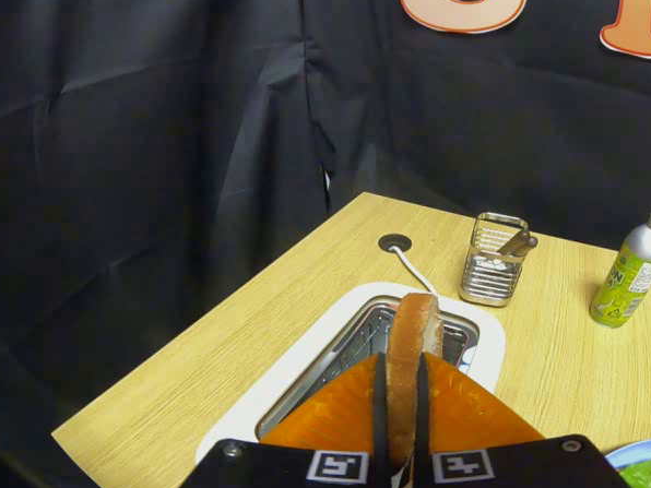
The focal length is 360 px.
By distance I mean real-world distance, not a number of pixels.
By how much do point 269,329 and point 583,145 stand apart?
62.9 cm

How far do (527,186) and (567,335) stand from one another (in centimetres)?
40.5

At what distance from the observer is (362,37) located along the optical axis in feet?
2.339

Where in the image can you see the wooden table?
(568,371)

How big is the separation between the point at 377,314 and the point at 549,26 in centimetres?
61.5

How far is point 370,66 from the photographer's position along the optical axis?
755 mm

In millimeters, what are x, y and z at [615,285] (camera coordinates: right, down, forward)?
(342, 69, 326)

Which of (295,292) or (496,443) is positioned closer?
(496,443)

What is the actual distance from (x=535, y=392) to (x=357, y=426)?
0.321 m

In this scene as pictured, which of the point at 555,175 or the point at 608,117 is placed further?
the point at 555,175

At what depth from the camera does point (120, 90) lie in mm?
480

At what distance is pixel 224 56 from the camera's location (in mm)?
619

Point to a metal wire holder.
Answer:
(494,260)

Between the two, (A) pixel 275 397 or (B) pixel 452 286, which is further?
(B) pixel 452 286

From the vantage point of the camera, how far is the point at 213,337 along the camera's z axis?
16.61 inches

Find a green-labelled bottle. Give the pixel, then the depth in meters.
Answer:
[631,271], 0.297 meters

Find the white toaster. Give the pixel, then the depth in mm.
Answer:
(306, 371), 195 mm

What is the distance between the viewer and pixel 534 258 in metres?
0.500

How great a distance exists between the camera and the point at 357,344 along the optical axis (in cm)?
22.4

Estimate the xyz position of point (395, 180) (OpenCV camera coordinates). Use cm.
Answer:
(17.9, -18.7, 89.8)

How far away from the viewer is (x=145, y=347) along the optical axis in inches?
27.99
